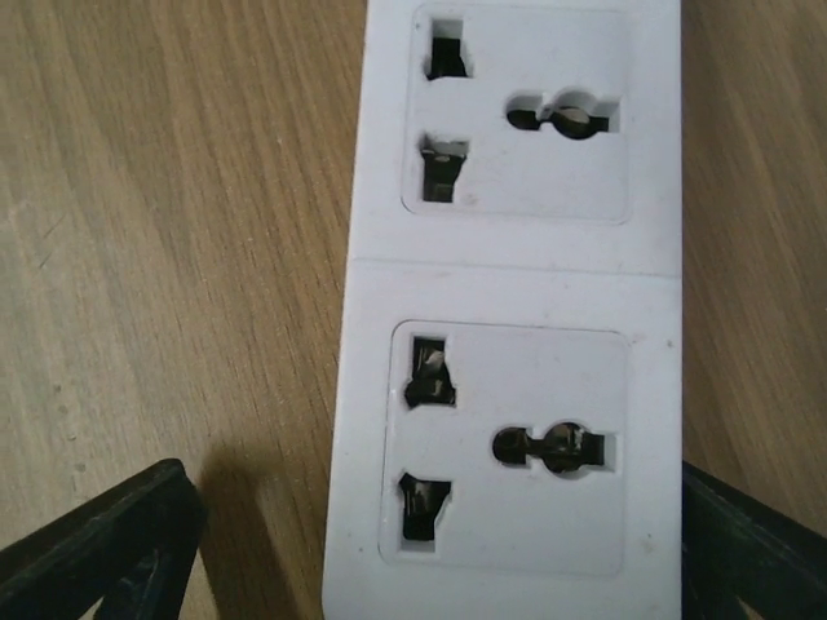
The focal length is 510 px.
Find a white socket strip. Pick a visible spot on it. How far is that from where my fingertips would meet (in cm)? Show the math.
Where the fingertips would meet: at (418, 485), depth ≈ 9.6 cm
White socket strip: at (511, 323), depth ≈ 7.2 cm
Forward = object depth - fingertip depth = 7.2 - 9.6 = -2.4 cm
Right of the fingertips ≈ 1.3 cm
Down from the fingertips ≈ -3.1 cm
Total distance = sqrt(forward^2 + right^2 + down^2) = sqrt((-2.4)^2 + 1.3^2 + (-3.1)^2) = 4.1 cm
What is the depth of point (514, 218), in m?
0.07
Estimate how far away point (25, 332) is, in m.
0.10
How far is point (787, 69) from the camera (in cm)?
10.7
